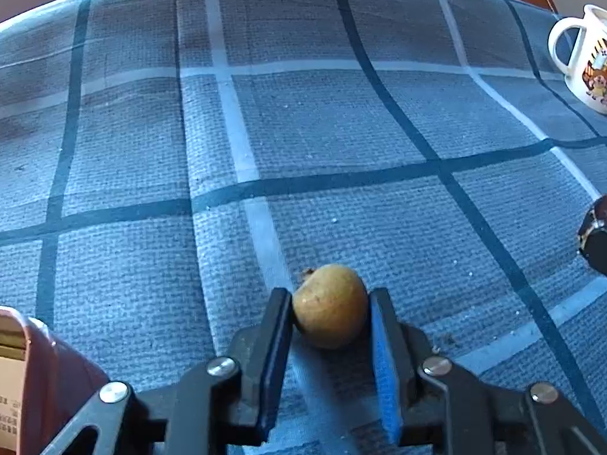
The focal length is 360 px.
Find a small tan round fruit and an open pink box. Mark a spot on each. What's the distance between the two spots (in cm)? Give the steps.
Small tan round fruit: pixel (329, 306), depth ≈ 10.5 cm
Open pink box: pixel (41, 364), depth ≈ 6.0 cm
Difference across the image ≈ 7.1 cm
Depth difference = 10.5 - 6.0 = 4.5 cm
Straight-line distance = √(difference across the image² + depth difference²) = √(7.1² + 4.5²) = 8.4 cm
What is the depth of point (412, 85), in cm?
24.7
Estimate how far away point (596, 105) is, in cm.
29.7
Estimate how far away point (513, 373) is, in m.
0.118
